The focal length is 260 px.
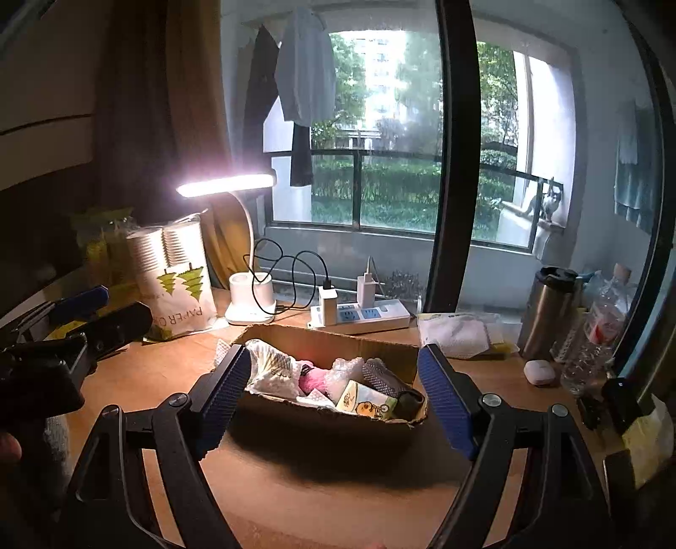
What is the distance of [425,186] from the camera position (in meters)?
0.548

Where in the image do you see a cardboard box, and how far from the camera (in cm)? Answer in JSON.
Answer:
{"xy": [339, 422], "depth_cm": 25.4}

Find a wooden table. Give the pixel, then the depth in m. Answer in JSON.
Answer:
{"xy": [161, 371], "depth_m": 0.349}

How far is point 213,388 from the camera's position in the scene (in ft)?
0.267

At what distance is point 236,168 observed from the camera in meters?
0.476

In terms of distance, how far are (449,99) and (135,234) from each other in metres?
0.650

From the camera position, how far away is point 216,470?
21.8 centimetres

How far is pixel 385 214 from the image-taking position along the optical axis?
23.66 inches

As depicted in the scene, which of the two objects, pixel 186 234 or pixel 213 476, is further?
pixel 186 234

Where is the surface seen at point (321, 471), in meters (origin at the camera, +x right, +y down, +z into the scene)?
(-0.015, 0.223, 0.235)

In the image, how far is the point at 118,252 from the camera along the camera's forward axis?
0.359 meters

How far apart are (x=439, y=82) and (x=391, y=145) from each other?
0.662 feet

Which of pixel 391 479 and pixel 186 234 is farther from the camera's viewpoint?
pixel 186 234

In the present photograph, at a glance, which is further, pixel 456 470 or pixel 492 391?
pixel 492 391

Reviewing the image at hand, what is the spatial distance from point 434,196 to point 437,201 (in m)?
0.014

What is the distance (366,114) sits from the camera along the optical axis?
0.512 meters

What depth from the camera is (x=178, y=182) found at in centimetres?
45.3

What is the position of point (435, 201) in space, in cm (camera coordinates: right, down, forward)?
(23.4, -17.3, 55.4)

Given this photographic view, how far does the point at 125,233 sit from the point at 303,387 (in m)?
0.407
